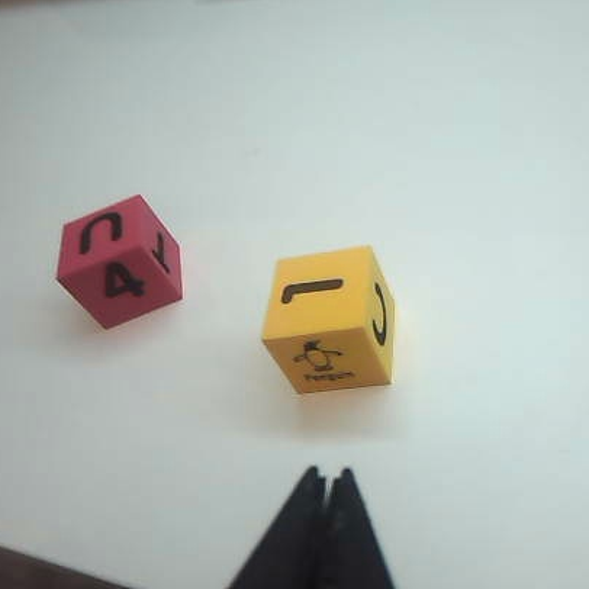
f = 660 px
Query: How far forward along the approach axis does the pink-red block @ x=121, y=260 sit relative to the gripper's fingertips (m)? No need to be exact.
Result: The pink-red block @ x=121, y=260 is 0.25m ahead.
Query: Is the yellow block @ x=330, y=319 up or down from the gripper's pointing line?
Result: You'd move down.
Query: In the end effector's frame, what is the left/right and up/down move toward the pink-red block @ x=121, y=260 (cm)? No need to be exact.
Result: Go 15cm left and 13cm down.
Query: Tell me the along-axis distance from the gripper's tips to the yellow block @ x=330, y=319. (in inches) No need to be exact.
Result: 7in more.
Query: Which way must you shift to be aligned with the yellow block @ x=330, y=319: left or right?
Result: Left, no doubt.
